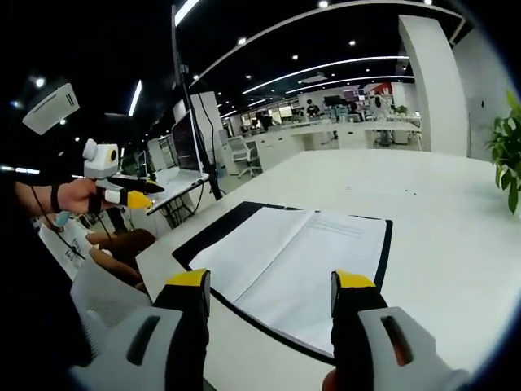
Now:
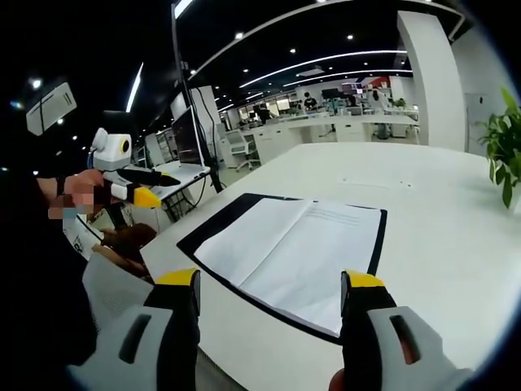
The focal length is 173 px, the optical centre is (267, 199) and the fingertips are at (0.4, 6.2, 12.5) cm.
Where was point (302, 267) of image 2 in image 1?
[303, 282]
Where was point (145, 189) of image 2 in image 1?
[139, 195]
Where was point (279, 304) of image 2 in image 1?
[277, 323]
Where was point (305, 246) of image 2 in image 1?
[306, 260]
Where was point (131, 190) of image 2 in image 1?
[124, 196]
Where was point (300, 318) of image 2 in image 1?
[299, 340]
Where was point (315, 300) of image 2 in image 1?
[316, 320]
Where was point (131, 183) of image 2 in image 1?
[124, 189]
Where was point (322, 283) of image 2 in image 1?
[323, 301]
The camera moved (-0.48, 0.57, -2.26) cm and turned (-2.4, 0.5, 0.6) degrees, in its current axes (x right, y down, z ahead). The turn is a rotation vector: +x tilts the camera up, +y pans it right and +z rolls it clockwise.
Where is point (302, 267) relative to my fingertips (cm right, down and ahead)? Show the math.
Same point in image 1: (303, 282)
Lens distortion: small
Without the rotation = (303, 282) rotated by (2.4, -0.5, -0.6) degrees = (302, 273)
Shift in y = 273 - 267 = 6 px, too small to triangulate
Estimated depth ≈ 27.6 cm
Right of the camera ≈ 6.1 cm
Down from the camera ≈ 11.7 cm
Offset = (right, down, depth) - fingertips = (6.1, 11.7, 27.6) - (0.4, 6.2, 12.5) = (5.7, 5.5, 15.1) cm
Between the fingers? no
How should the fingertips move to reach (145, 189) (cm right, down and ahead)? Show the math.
Same point in image 1: (139, 195)
Lens distortion: too large to triangulate
Estimated depth ≈ 21.6 cm
Right of the camera ≈ -18.7 cm
Down from the camera ≈ -1.6 cm
Offset = (right, down, depth) - fingertips = (-18.7, -1.6, 21.6) - (0.4, 6.2, 12.5) = (-19.1, -7.8, 9.1) cm
Between the fingers? no
